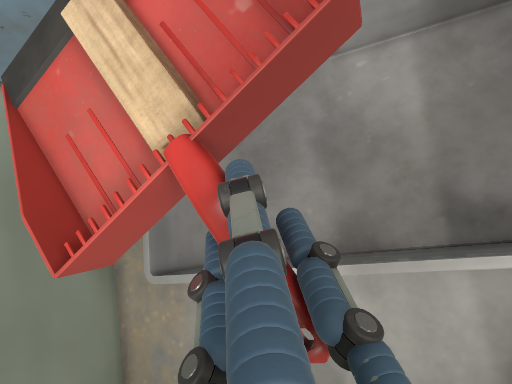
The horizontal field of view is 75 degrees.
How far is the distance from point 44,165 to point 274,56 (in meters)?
0.219

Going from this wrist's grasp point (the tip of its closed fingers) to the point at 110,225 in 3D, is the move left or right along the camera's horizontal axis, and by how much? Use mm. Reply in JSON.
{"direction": "left", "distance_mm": 86}

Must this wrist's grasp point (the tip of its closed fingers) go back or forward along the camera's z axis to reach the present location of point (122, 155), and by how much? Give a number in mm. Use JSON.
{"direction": "forward", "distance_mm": 77}

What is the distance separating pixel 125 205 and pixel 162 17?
5.68 inches

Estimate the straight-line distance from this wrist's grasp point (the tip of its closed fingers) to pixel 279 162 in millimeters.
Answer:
485

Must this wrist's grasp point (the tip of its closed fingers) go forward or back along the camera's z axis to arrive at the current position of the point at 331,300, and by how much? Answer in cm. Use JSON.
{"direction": "back", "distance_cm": 4.8}

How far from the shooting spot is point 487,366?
48.2cm

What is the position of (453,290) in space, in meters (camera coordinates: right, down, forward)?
(0.304, 0.152, 0.510)

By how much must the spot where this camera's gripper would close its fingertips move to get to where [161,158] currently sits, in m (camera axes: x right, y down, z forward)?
(-0.051, -0.035, 0.011)

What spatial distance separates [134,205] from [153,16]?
0.146 meters

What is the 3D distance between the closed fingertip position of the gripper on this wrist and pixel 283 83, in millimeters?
82

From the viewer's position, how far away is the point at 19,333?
0.590 metres

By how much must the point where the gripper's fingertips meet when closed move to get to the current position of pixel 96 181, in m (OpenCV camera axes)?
(-0.123, -0.024, 0.084)

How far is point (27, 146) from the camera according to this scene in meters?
0.274

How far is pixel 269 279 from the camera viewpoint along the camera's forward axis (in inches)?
2.99

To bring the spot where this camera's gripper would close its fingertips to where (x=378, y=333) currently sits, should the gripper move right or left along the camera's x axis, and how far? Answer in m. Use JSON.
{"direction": "right", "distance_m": 0.045}

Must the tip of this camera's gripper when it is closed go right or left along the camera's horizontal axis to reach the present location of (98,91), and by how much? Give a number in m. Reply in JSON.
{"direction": "left", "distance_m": 0.123}

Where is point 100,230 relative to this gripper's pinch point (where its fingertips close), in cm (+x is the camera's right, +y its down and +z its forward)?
(-9.2, 0.7, 2.5)

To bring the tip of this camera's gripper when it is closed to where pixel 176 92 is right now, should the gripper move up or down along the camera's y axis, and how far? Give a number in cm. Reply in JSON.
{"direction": "up", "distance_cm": 7.9}

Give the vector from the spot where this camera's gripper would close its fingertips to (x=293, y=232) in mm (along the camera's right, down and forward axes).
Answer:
(21, 4, -7)
